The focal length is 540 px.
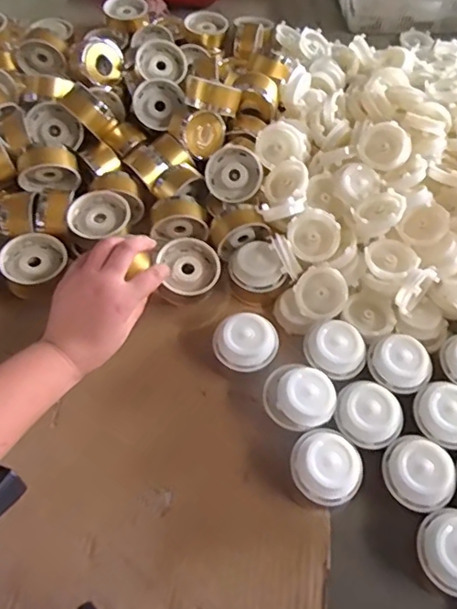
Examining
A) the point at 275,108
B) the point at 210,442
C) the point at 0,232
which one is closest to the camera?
the point at 210,442

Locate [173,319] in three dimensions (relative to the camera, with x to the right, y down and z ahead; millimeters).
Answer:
(-60, 16, 599)

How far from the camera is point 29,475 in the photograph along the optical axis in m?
0.508

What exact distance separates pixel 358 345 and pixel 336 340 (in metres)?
0.022

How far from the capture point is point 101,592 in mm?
478

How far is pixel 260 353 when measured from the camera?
54.2 cm

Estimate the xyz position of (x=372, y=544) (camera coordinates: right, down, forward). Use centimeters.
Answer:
(12.9, 21.3, 49.1)

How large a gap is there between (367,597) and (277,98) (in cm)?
56.5

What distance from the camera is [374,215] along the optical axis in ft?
1.925

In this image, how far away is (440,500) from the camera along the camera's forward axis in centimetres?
48.3

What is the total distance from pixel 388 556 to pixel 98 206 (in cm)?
46.2

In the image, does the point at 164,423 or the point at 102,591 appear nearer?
the point at 102,591

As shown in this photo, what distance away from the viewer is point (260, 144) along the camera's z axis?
63.3 centimetres

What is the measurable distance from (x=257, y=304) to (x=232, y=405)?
11.7cm

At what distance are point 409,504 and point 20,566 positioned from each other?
0.340 metres

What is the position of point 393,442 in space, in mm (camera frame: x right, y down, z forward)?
(158, 130, 515)

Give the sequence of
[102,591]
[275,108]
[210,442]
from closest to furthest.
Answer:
[102,591]
[210,442]
[275,108]

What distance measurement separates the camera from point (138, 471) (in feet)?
1.731

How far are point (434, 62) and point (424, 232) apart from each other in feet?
1.101

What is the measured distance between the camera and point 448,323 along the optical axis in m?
0.593

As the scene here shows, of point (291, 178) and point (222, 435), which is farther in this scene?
point (291, 178)

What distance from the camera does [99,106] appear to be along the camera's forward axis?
635mm

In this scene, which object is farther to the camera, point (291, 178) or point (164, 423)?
point (291, 178)
